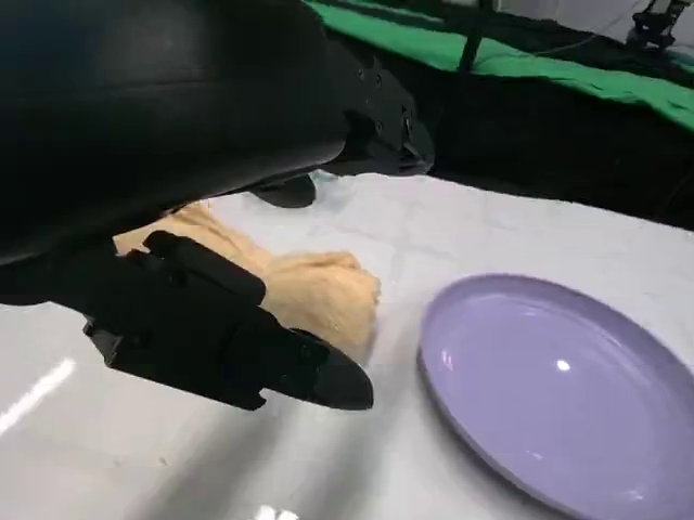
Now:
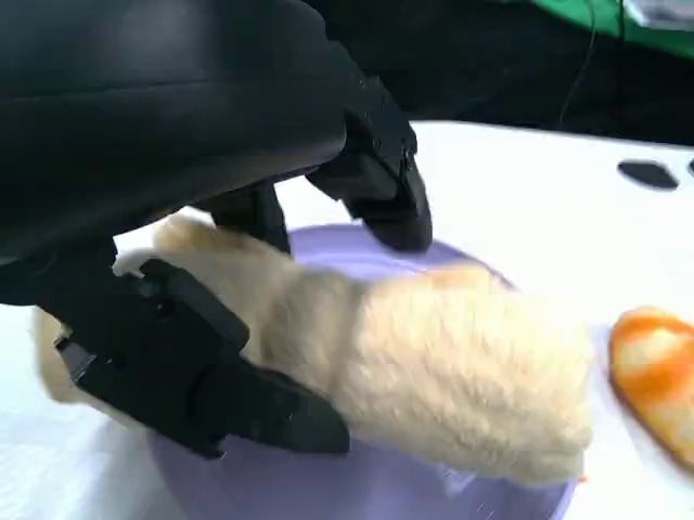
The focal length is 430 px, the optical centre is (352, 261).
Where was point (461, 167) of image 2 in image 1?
[593, 243]
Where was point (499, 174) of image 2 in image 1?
[626, 254]
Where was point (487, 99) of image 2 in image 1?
[595, 181]
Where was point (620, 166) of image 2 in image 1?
out of view
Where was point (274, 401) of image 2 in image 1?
moved
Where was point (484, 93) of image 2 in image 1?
[593, 176]
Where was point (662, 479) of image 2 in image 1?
out of view
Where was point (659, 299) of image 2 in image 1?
out of view
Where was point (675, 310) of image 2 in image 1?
out of view
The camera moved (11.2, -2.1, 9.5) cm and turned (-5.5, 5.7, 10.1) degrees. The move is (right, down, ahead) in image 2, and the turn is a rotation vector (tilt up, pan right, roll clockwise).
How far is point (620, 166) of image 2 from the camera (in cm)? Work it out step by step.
Match in image 1: out of view, so can't triangulate
Depth ≈ 45.3 cm
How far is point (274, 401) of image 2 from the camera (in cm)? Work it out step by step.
Match in image 1: it moved, so can't triangulate
Depth ≈ 9.6 cm
